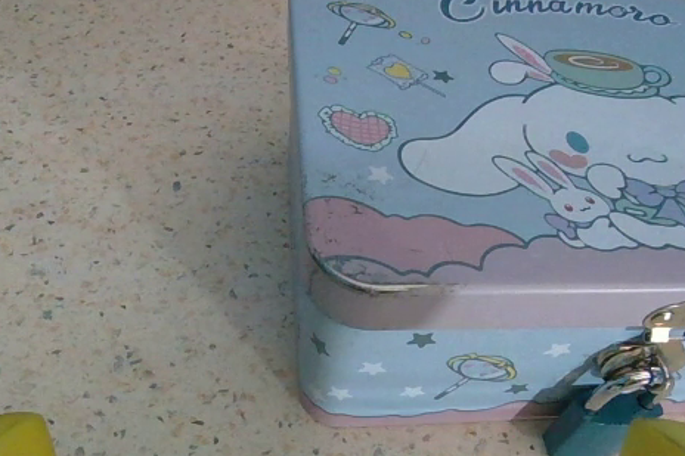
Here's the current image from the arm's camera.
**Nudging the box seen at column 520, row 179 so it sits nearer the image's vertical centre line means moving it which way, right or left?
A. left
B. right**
A. left

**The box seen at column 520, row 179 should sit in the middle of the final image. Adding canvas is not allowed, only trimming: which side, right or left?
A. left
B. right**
A. left

